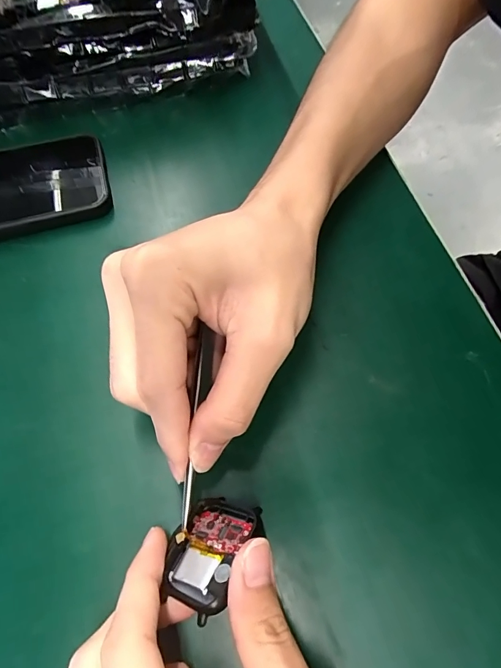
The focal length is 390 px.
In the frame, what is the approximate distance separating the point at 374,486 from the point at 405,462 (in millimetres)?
20

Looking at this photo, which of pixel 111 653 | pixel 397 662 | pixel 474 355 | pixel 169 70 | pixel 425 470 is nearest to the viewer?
pixel 111 653

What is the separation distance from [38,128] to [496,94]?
4.654 feet

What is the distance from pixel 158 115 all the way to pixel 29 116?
0.102 m

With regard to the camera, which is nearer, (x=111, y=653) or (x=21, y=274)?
(x=111, y=653)

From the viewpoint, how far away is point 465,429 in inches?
7.99

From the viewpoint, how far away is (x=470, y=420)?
0.205 metres

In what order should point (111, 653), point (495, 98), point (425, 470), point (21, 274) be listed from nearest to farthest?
point (111, 653)
point (425, 470)
point (21, 274)
point (495, 98)

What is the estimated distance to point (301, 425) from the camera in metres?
0.208

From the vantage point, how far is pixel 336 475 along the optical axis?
196 mm

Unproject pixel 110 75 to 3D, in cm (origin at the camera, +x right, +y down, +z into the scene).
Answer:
(-10.8, -19.4, 30.3)

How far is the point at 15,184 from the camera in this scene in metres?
0.352

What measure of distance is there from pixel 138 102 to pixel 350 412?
0.967 feet

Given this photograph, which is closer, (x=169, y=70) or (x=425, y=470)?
(x=425, y=470)

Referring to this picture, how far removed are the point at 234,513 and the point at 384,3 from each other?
0.333 m

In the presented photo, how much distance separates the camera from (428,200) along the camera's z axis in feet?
4.038

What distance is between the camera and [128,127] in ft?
1.056

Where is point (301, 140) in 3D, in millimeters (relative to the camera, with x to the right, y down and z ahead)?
(25, -102, 220)

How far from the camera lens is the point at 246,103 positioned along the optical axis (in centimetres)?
35.2

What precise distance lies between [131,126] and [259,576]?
0.330 m

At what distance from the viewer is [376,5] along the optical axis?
0.284m

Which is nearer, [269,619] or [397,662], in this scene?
[269,619]

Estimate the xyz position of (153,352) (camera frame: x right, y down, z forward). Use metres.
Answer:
(-0.039, 0.008, 0.152)
